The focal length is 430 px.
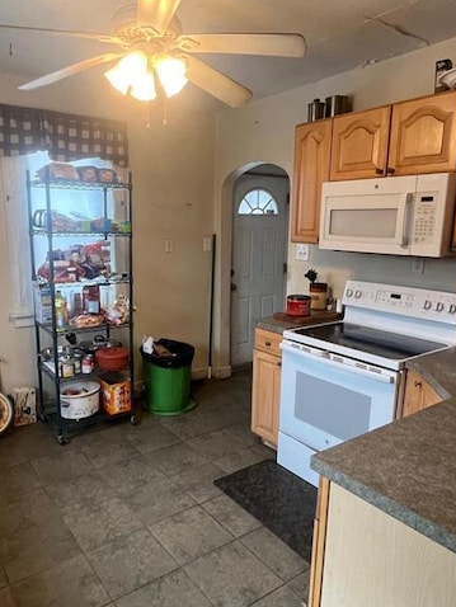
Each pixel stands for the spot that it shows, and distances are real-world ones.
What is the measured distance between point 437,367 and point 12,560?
86.7 inches

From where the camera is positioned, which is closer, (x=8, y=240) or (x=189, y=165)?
(x=8, y=240)

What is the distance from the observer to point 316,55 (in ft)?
8.90

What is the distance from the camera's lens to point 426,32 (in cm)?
245

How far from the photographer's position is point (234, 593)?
183 cm

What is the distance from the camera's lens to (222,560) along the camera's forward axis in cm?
200

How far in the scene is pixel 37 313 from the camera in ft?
10.7

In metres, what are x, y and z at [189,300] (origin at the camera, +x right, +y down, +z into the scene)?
(-0.39, -0.02, 4.14)

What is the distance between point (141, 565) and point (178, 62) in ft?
7.38

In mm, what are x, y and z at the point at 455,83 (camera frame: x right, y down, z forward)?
(1121, -1094, 2259)

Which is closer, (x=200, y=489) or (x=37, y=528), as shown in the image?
(x=37, y=528)

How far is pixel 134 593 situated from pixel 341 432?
133 cm

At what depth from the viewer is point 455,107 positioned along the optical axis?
2.21 meters

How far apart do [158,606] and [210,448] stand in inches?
51.7

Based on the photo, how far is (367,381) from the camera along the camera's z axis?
228cm

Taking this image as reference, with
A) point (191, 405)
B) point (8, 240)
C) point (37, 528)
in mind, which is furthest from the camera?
point (191, 405)

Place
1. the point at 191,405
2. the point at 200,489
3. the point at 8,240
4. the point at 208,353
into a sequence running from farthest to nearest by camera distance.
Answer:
the point at 208,353 > the point at 191,405 > the point at 8,240 > the point at 200,489

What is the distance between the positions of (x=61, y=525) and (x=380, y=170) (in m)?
2.62

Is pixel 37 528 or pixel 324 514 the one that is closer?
pixel 324 514

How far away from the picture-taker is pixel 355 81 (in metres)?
2.99

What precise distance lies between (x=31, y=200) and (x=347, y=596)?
3089mm

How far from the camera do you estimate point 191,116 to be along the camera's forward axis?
3.86 meters

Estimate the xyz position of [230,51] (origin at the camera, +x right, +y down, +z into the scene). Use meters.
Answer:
(0.00, -1.01, 1.76)
